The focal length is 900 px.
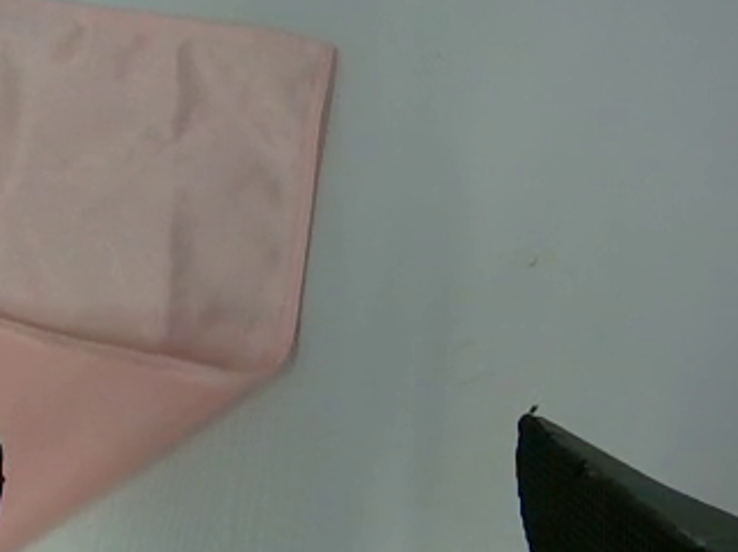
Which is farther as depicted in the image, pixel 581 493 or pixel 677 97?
pixel 677 97

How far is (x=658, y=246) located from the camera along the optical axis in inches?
15.20

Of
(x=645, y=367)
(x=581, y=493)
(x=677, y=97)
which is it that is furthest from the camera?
(x=677, y=97)

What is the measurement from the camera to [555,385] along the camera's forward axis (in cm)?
36.7

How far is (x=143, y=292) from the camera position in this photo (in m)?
0.36

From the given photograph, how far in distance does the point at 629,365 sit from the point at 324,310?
0.407 ft

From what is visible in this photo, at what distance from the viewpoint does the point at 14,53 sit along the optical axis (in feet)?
1.25

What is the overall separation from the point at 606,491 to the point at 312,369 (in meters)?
0.25

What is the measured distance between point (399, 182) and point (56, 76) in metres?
0.16

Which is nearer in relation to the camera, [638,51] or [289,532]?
[289,532]

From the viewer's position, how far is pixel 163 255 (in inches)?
14.39

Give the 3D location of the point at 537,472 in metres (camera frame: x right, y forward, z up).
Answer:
(0.025, 0.140, -0.030)

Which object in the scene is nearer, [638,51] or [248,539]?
[248,539]

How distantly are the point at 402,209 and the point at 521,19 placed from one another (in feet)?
0.34

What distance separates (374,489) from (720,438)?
138mm

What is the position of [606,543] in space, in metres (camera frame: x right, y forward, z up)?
(0.029, 0.113, -0.033)

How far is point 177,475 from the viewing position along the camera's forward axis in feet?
1.13

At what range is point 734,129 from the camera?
0.40 m

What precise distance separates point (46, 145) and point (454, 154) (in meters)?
0.17

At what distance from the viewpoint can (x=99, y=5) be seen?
390 millimetres

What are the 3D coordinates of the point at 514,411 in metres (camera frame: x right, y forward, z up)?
(0.057, 0.363, -0.054)

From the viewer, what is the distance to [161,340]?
357 mm

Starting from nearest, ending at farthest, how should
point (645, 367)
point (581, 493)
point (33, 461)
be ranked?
point (581, 493) < point (33, 461) < point (645, 367)
